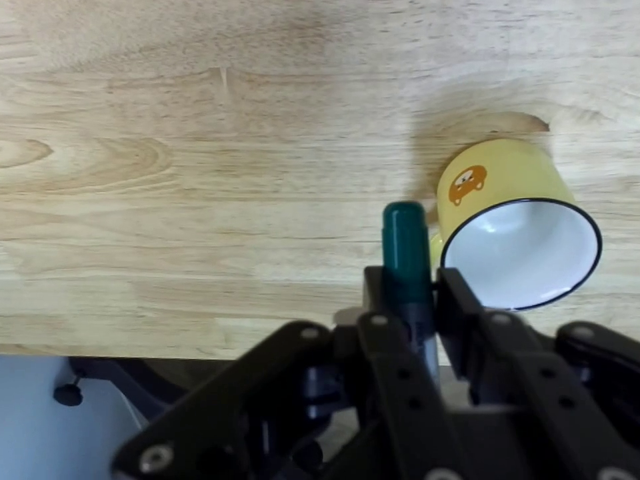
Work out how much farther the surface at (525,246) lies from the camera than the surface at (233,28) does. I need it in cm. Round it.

5

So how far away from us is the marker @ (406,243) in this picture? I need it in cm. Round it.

16

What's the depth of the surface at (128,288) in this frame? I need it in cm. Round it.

48

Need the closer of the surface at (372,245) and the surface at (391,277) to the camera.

surface at (391,277)

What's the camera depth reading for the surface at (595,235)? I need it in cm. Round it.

29

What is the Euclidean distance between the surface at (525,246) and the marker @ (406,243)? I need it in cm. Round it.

23

